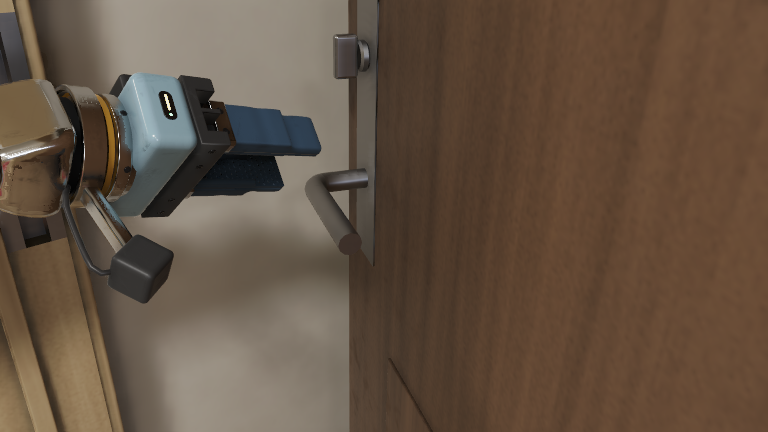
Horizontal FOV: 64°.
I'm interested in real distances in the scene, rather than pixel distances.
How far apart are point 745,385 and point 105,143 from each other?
1.028ft

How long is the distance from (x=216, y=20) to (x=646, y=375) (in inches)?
20.92

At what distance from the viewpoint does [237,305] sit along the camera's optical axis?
76.7cm

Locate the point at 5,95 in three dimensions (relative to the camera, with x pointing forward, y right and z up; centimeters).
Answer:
(32.8, -20.2, 6.4)

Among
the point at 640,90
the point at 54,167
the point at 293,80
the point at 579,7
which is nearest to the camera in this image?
the point at 640,90

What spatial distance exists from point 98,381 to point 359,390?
27.1 centimetres

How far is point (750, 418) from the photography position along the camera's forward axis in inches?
8.00

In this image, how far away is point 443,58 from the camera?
1.252 feet

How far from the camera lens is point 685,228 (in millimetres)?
218

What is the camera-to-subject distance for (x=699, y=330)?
21.9cm

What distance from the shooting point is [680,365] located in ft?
0.75

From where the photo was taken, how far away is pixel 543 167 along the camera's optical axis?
29.6cm

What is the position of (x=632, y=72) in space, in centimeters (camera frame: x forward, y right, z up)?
(23.2, 9.4, 5.4)

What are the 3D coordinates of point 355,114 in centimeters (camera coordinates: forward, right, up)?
(56.9, -2.6, 9.4)

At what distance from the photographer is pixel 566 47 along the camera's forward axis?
267 mm

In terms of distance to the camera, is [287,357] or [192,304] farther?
[287,357]

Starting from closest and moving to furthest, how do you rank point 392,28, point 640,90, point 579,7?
point 640,90 → point 579,7 → point 392,28

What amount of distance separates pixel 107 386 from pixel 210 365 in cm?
20.3

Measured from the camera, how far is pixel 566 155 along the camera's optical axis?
278 mm

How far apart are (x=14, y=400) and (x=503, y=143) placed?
464 mm

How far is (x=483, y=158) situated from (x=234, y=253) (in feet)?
1.50

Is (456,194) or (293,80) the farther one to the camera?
(293,80)

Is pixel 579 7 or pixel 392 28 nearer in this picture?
pixel 579 7
